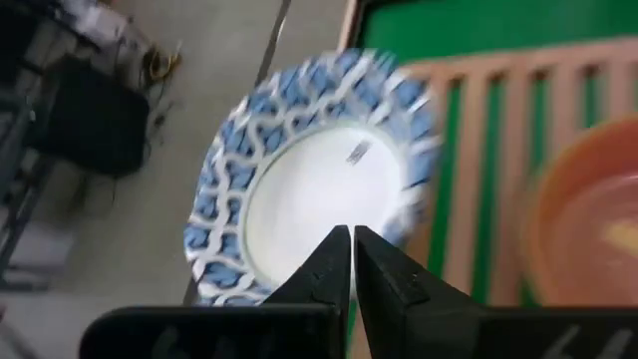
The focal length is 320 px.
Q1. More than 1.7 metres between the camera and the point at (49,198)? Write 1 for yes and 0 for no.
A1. 1

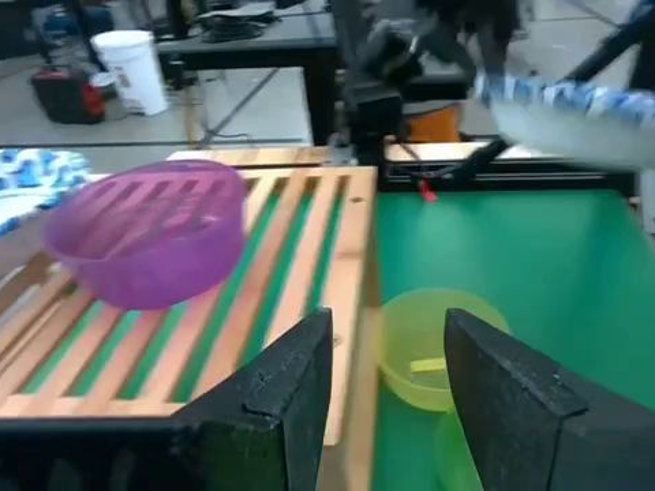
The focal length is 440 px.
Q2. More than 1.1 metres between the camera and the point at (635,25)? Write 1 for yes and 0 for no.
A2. 0

